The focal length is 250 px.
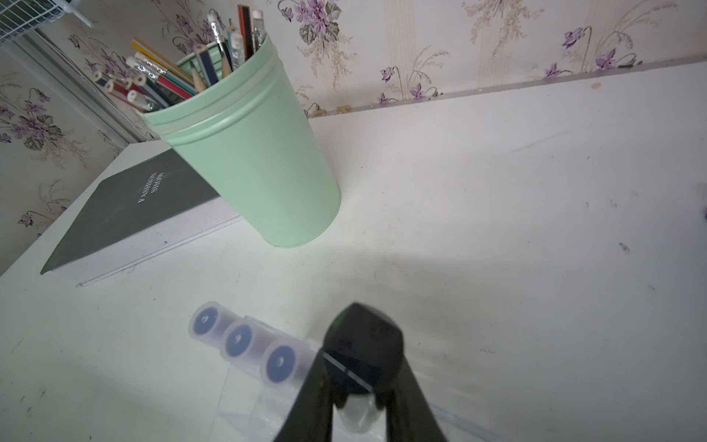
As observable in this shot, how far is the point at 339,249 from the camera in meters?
0.25

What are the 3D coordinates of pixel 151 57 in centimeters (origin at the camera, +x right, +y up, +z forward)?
(-15.8, 11.7, 19.1)

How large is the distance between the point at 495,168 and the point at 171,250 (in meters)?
0.40

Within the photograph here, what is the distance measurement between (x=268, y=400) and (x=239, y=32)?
9.64 inches

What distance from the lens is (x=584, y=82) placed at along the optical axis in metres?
0.29

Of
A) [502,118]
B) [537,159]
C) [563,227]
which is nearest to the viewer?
[563,227]

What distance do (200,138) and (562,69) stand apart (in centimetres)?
43.6

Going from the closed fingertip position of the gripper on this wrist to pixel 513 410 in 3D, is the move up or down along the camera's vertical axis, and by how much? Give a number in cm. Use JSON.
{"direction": "down", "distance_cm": 5.8}

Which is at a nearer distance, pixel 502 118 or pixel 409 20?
pixel 502 118

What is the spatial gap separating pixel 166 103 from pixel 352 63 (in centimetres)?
30.2

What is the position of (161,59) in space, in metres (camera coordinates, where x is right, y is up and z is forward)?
(-0.153, 0.118, 0.195)

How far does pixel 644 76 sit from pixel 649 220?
0.628 ft

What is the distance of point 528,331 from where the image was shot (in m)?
0.17

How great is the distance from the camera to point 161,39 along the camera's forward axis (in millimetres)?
421

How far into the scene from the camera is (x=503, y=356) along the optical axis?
0.550 feet

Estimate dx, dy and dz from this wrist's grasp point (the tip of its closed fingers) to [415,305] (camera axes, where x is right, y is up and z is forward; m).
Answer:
(0.048, -0.014, 0.106)

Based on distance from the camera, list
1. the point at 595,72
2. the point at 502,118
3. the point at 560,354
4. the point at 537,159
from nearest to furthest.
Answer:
the point at 560,354
the point at 537,159
the point at 502,118
the point at 595,72

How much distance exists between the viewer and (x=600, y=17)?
0.947ft

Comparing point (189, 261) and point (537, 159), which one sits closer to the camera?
point (537, 159)

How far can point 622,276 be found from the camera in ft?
0.57

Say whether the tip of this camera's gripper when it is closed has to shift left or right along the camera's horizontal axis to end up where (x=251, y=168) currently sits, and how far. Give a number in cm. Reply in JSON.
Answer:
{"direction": "left", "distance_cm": 8.0}

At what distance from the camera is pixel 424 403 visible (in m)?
0.07

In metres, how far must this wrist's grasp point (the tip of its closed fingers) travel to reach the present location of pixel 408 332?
0.11

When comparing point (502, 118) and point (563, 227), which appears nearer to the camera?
point (563, 227)

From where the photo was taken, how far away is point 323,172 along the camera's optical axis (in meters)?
0.25

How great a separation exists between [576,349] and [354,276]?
16.3 centimetres

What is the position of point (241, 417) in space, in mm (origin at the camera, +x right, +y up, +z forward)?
(-88, -142, 190)
